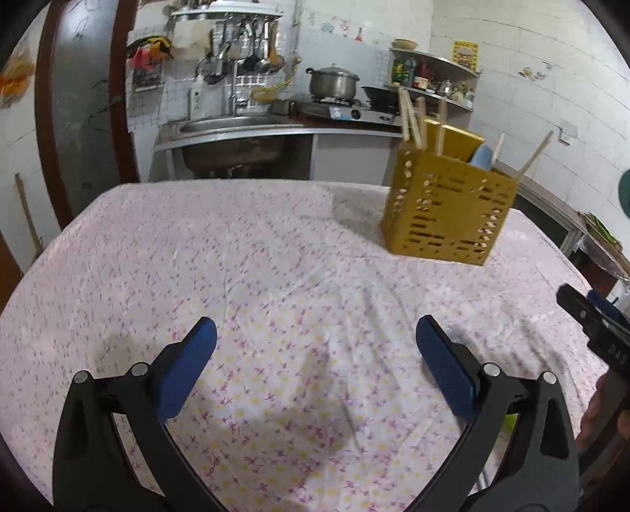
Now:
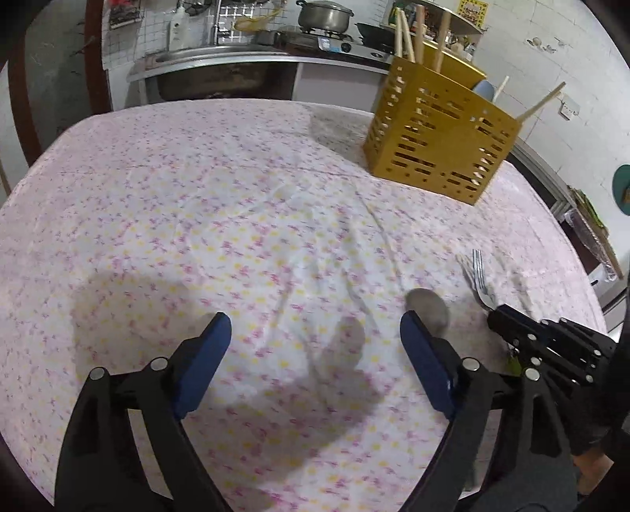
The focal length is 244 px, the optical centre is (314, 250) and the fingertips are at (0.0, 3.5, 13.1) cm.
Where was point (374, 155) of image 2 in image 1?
[391, 235]
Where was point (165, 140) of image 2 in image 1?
[204, 224]
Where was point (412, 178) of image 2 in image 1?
[425, 251]
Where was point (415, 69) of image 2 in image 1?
[420, 154]
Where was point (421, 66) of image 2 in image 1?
[426, 151]
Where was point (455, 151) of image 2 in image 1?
[461, 221]
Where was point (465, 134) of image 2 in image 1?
[468, 205]
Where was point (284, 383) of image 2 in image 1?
[325, 431]
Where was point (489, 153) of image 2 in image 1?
[491, 216]
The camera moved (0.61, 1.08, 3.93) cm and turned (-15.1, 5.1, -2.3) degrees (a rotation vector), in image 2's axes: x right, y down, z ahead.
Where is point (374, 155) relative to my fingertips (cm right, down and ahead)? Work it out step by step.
Match in image 1: (391, 235)
Lens distortion: too large to triangulate
Estimated depth ≈ 24.3 cm
Right of the camera ≈ 6.5 cm
Down from the camera ≈ -10.2 cm
Offset = (right, down, depth) - fingertips = (6.5, -10.2, 24.3) - (0.0, 3.5, 13.1) = (6.5, -13.7, 11.2) cm
Between the fingers? no
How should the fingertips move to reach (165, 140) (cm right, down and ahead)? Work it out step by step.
Match in image 1: (204, 224)
Lens distortion: too large to triangulate
Estimated depth ≈ 22.0 cm
Right of the camera ≈ -17.1 cm
Down from the camera ≈ -12.6 cm
Offset = (right, down, depth) - fingertips = (-17.1, -12.6, 22.0) - (0.0, 3.5, 13.1) = (-17.1, -16.1, 8.9) cm
Between the fingers? no
